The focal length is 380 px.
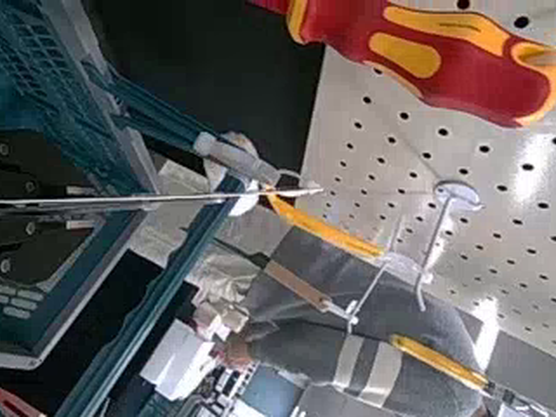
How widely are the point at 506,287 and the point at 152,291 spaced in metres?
0.362

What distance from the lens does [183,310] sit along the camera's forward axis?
1250 millimetres

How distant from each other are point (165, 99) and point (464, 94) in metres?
0.388

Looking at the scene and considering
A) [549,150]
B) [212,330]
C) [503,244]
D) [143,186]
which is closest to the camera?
[549,150]

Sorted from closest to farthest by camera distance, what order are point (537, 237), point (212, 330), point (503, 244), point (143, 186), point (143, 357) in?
point (537, 237) < point (503, 244) < point (143, 186) < point (143, 357) < point (212, 330)

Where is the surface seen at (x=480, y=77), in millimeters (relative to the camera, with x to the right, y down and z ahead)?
(69, -45, 136)

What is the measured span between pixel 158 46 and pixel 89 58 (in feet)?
0.562

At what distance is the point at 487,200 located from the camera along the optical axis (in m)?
0.311

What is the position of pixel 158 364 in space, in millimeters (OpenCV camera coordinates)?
(-372, 486, 1138)

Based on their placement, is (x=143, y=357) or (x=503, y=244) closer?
(x=503, y=244)

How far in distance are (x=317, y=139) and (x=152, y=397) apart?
134.5 cm

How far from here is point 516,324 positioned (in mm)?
450

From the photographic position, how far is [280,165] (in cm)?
45.0

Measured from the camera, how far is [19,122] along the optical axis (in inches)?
13.96

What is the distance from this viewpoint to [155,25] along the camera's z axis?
1.156 feet

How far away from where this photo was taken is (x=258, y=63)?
334 mm

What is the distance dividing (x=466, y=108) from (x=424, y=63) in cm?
2.5

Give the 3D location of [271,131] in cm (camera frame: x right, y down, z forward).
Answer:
(-0.8, -8.2, 40.2)

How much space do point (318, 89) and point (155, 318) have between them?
0.211m

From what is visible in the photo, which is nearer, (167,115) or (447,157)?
(167,115)

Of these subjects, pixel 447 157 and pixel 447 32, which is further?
pixel 447 157

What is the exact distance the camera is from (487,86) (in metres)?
0.137

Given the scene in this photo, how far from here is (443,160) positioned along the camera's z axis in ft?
0.980
